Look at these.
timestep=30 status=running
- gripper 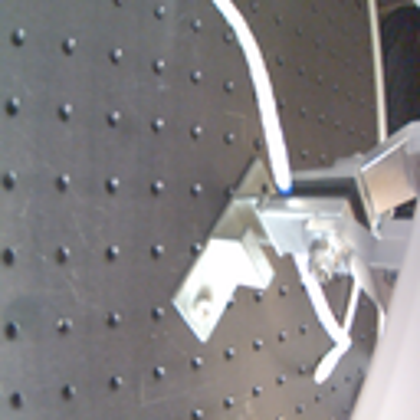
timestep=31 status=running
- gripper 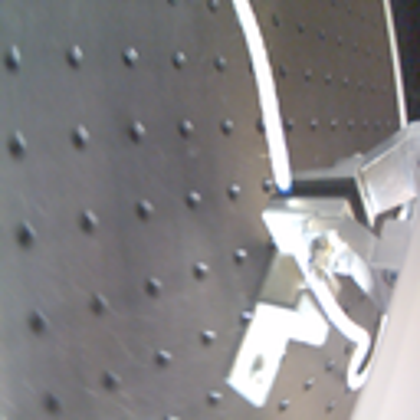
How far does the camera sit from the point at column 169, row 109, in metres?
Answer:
about 0.151 m
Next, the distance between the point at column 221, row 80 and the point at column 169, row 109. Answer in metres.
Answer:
about 0.034 m
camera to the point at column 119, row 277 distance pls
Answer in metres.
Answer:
about 0.136 m
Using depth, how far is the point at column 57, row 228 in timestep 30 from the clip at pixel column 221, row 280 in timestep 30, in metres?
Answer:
about 0.095 m
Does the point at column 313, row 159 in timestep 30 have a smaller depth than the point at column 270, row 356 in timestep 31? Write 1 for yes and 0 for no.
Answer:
0
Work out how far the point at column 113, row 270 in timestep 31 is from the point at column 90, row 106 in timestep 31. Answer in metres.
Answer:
about 0.049 m
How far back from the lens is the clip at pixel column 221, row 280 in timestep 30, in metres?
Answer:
about 0.199 m
